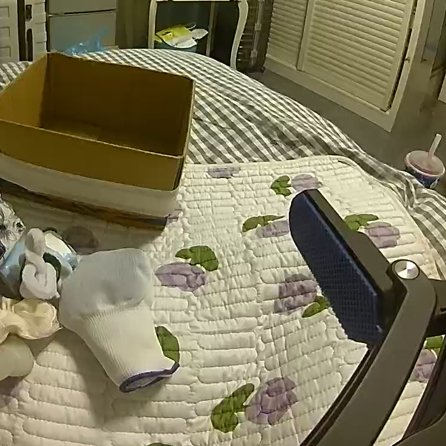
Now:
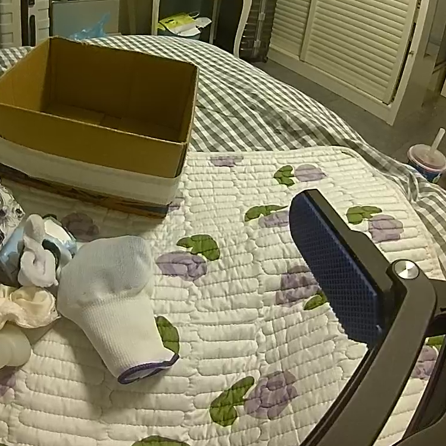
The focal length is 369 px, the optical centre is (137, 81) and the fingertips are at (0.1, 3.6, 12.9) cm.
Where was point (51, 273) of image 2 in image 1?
[52, 285]
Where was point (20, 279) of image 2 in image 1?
[22, 292]
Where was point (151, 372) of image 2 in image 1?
[152, 380]
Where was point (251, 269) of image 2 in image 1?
[249, 278]
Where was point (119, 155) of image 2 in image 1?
[117, 169]
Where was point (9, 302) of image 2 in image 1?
[12, 314]
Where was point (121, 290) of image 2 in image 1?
[122, 301]
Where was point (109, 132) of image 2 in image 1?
[107, 147]
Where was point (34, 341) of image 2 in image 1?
[37, 352]
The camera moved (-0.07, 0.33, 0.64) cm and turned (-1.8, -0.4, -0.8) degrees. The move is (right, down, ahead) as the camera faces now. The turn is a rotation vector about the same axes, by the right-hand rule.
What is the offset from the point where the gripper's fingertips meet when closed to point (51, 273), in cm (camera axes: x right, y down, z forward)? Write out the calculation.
Match in image 1: (52, 285)
Lens distortion: too large to triangulate
Estimated depth ≈ 25.4 cm
Right of the camera ≈ -6.7 cm
Down from the camera ≈ 15.0 cm
From the fingertips = (right, down, depth) − fingertips = (-6.7, 15.0, 25.4) − (0.1, 3.6, 12.9) = (-6.8, 11.4, 12.5) cm
Between the fingers? no
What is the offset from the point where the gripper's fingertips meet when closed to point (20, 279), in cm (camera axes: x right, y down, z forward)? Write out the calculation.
Match in image 1: (22, 292)
Lens distortion: too large to triangulate
Estimated depth ≈ 24.7 cm
Right of the camera ≈ -9.1 cm
Down from the camera ≈ 15.4 cm
From the fingertips = (right, down, depth) − fingertips = (-9.1, 15.4, 24.7) − (0.1, 3.6, 12.9) = (-9.2, 11.8, 11.8) cm
Between the fingers? no
